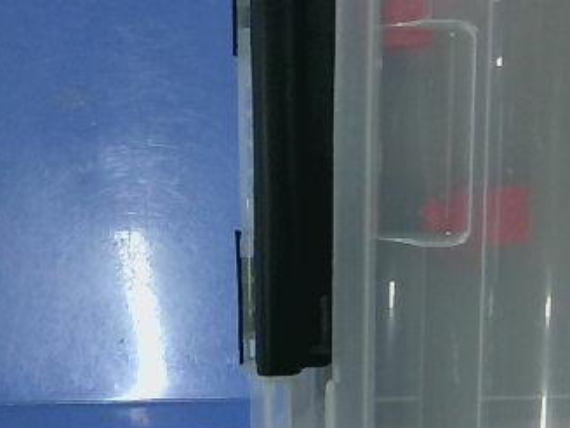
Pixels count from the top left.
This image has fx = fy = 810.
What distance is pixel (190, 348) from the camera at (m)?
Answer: Roughly 0.476 m.
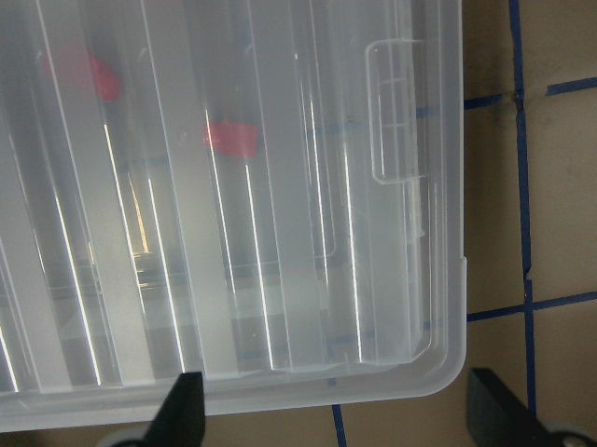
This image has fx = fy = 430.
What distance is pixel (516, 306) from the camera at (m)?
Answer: Roughly 0.495 m.
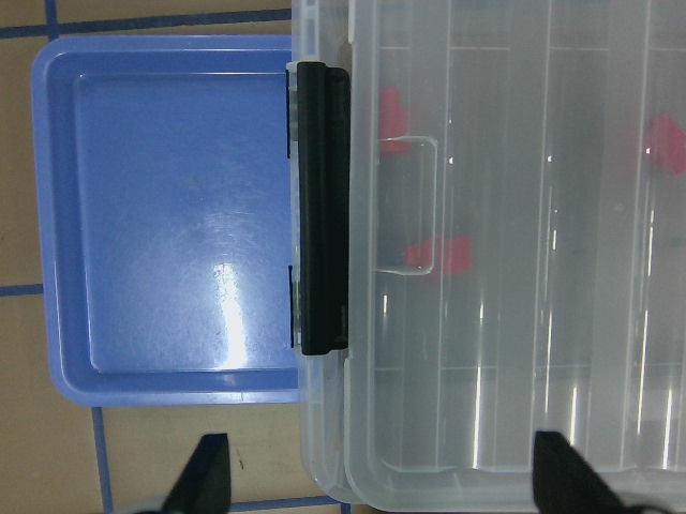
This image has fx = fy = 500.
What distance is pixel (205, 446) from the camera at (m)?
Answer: Roughly 0.134 m.
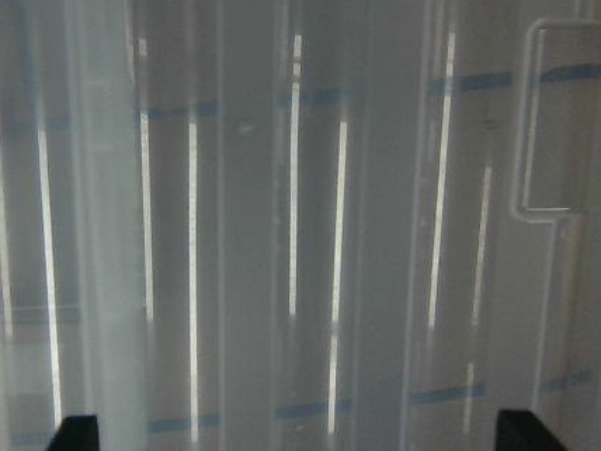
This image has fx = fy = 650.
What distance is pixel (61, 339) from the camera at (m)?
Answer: Roughly 0.468 m.
